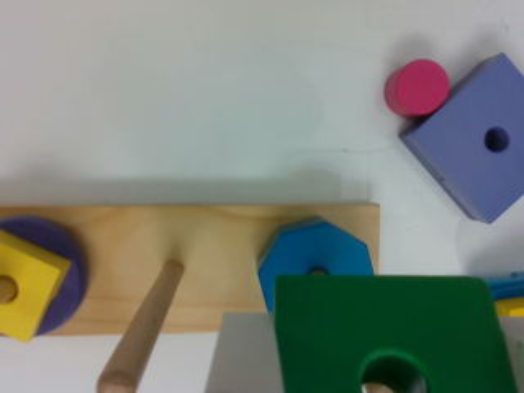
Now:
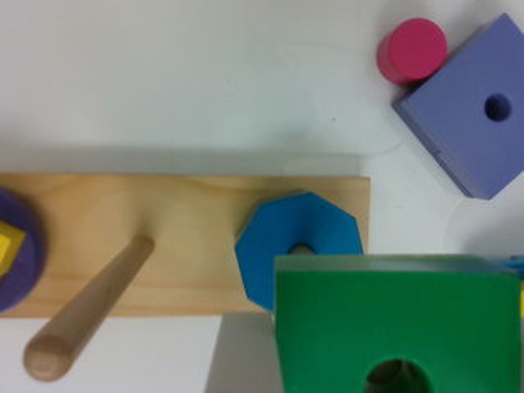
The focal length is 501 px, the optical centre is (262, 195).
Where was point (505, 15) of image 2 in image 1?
[503, 55]
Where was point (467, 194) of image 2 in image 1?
[470, 216]
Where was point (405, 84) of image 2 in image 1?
[411, 117]
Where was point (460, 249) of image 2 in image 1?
[464, 267]
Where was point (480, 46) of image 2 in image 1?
[480, 84]
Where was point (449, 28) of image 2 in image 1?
[451, 64]
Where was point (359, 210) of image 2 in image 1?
[370, 236]
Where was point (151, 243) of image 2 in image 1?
[181, 267]
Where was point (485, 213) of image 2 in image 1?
[487, 234]
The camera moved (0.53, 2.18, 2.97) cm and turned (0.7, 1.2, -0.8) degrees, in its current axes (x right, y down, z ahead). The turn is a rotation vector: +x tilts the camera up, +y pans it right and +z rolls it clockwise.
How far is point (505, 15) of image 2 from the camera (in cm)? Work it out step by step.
In image 1: (503, 55)
Lens distortion: small
Without the rotation = (503, 55) rotated by (-0.7, -1.2, 0.8) degrees = (491, 66)
Parallax in y = 66 - 15 = 51 px
Pixels from centre = 66 - 195 = -129 px
Depth = (focal length × move down - pixels from centre × move ahead) / parallax = (501 × 2.18 - (-129) × 2.97) / 51 = (1092.18 - (-383.13)) / 51 = 1475.31 / 51 = 28.9 cm
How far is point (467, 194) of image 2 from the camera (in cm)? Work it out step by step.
In image 1: (470, 216)
Lens distortion: small
Without the rotation = (470, 216) rotated by (-0.7, -1.2, 0.8) degrees = (458, 225)
Parallax in y = 225 - 194 = 31 px
Pixels from centre = 225 - 195 = 30 px
Depth = (focal length × move down - pixels from centre × move ahead) / parallax = (501 × 2.18 - 30 × 2.97) / 31 = (1092.18 - 89.1) / 31 = 1003.08 / 31 = 32.4 cm
